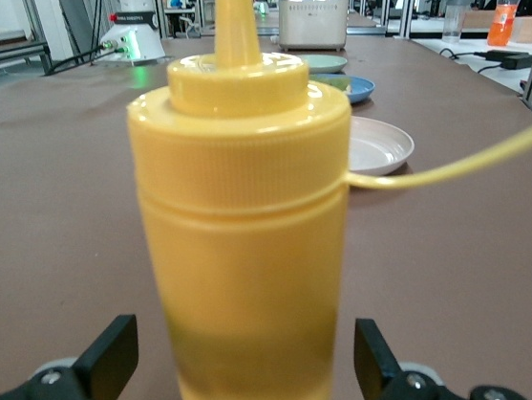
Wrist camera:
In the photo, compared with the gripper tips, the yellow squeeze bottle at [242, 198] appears higher.
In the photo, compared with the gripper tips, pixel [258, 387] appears lower.
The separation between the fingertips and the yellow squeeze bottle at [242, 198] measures 9 cm.
